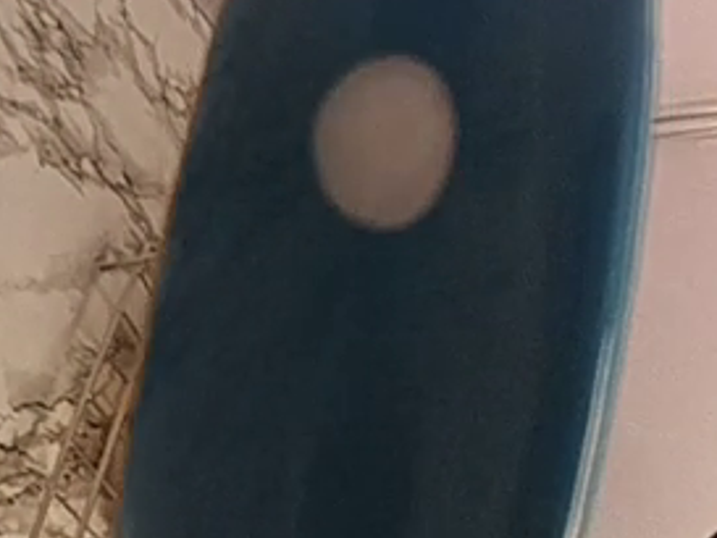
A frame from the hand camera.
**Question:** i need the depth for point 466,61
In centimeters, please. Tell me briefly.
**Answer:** The range from the camera to point 466,61 is 6.2 cm.

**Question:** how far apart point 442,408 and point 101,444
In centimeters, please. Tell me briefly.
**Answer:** Going straight from point 442,408 to point 101,444 covers 47.5 cm.

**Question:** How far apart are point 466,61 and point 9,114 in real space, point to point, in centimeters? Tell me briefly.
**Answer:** The vector from point 466,61 to point 9,114 has a length of 41.5 cm.

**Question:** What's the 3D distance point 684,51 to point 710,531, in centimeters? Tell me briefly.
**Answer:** The vector from point 684,51 to point 710,531 has a length of 48.0 cm.

